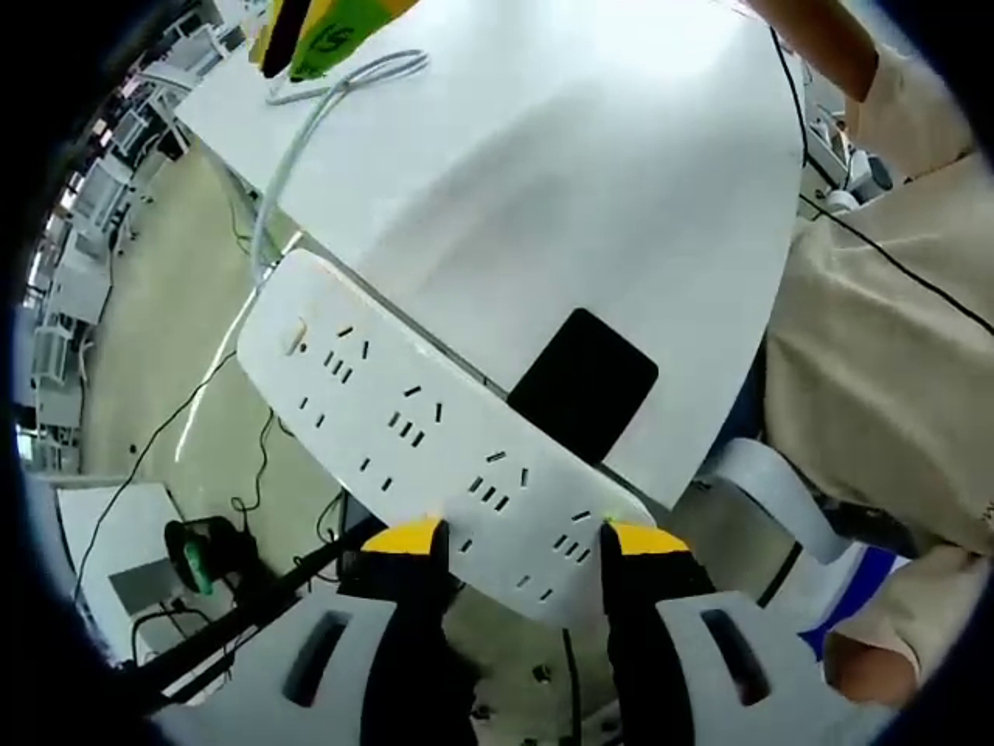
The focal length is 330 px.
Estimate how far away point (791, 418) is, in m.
0.243
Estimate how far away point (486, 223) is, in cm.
15.0
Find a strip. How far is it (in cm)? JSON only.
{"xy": [407, 428], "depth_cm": 12.4}
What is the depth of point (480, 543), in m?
0.119
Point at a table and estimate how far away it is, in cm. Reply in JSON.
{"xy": [590, 171], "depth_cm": 15.8}
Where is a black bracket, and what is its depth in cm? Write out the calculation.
Location: (583, 381)
Edge pixels: (541, 352), (629, 419)
Size in the image = sqrt((629 - 541)**2 + (419 - 352)**2) = 111 px
True size ~ 4.9 cm
Distance from the camera = focal length * true size / size in the image = 330 * 4.9 / 111 = 14.6 cm
